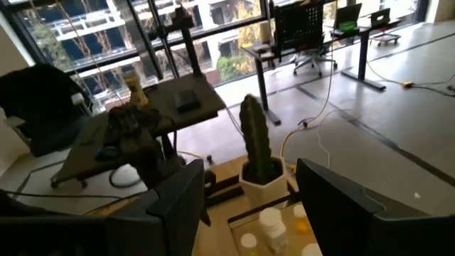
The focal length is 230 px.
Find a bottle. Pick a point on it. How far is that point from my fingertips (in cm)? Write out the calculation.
Where the fingertips would meet: pixel (254, 167), depth ≈ 10.9 cm
Bottle: pixel (271, 220), depth ≈ 40.8 cm
Ahead = object depth - fingertip depth = 40.8 - 10.9 = 29.9 cm
Right of the fingertips ≈ 5.9 cm
Down from the fingertips ≈ 14.5 cm
Straight-line distance = sqrt(ahead^2 + right^2 + down^2) = sqrt(29.9^2 + 5.9^2 + 14.5^2) = 33.8 cm
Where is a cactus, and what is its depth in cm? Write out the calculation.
Location: (254, 130)
Opposite edges: (244, 141), (267, 136)
Size in the image = sqrt((267 - 244)^2 + (141 - 136)^2) = 24 px
Physical size ≈ 6.1 cm
Depth = focal length * physical size / size in the image = 230 * 6.1 / 24 = 58.5 cm
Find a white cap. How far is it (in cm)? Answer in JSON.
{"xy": [249, 241], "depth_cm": 46.8}
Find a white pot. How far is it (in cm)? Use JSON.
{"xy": [261, 194], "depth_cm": 60.9}
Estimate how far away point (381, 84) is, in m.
2.85
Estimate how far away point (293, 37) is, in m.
2.11
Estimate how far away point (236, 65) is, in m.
3.82
